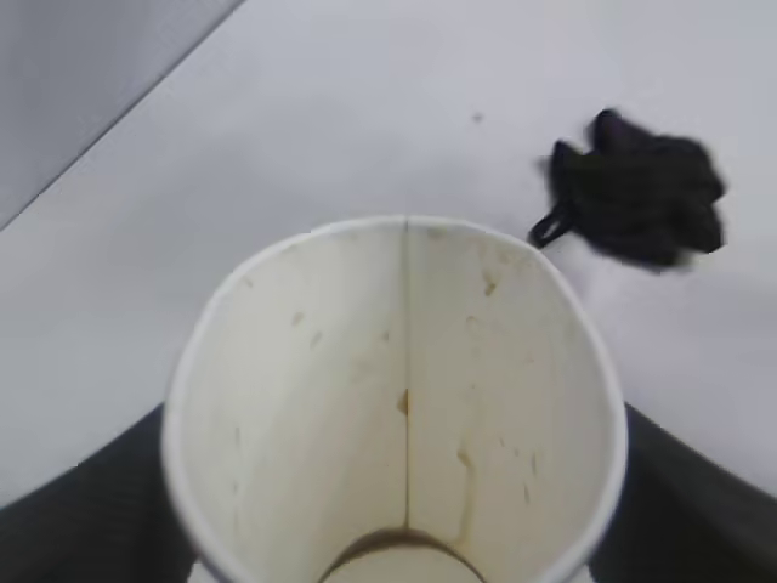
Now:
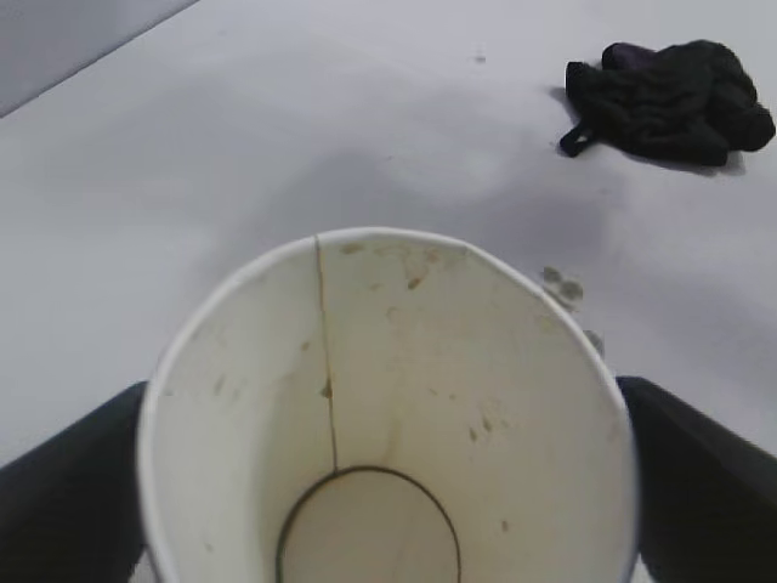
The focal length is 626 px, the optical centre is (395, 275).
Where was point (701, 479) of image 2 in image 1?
on the gripper
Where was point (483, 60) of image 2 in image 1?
[482, 119]
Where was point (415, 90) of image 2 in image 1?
[404, 159]
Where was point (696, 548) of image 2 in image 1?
on the gripper
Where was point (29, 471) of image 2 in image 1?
on the gripper
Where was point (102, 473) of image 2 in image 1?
on the gripper
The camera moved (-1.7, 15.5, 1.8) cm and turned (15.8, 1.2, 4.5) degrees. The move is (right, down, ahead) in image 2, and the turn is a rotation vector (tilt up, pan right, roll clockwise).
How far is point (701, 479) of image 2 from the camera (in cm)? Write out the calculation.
Same point in image 1: it moves with the camera, so can't triangulate
Estimated depth ≈ 9.2 cm
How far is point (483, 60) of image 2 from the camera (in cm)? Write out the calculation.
Same point in image 1: (482, 119)
Lens distortion: small
Without the rotation = (482, 119) rotated by (-15.8, -1.2, -4.5) degrees = (461, 289)
Shift in y = 289 − 60 = 229 px
Pixels from centre = 289 − 275 = 14 px
Depth = (focal length × move down − pixels from centre × move ahead) ÷ shift = (626 × 15.5 − 14 × 1.8) ÷ 229 = (9703 − 25.2) ÷ 229 = 9677.8 ÷ 229 = 42.3 cm
